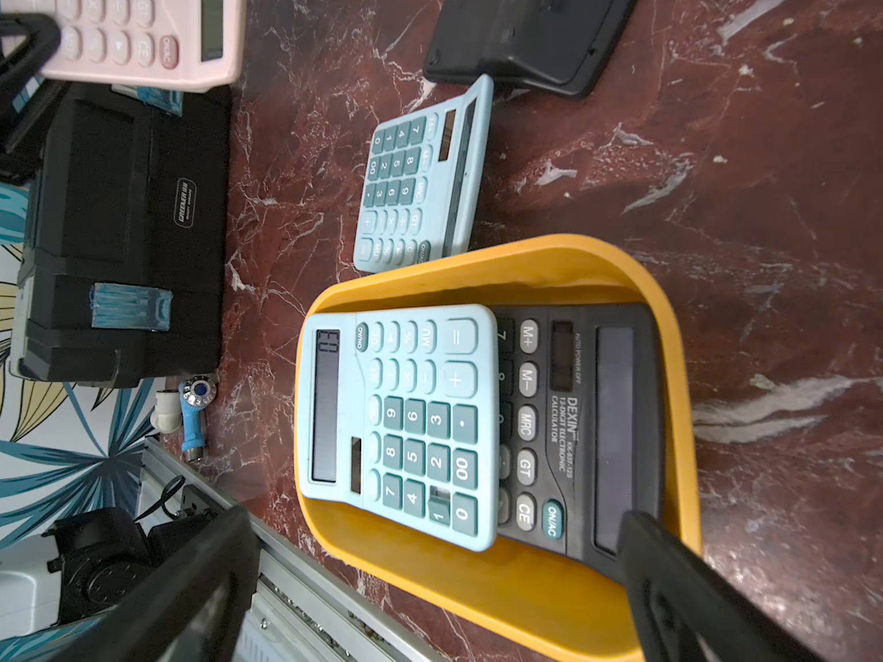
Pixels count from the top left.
For someone facing the lens head-on, which arm, right or left, would have to reach across their body to touch the black calculator @ (x=575, y=419)?

right

Would a rule saying the gripper must be to the left of the black calculator @ (x=575, y=419), in the camera's view, be satisfied?

yes

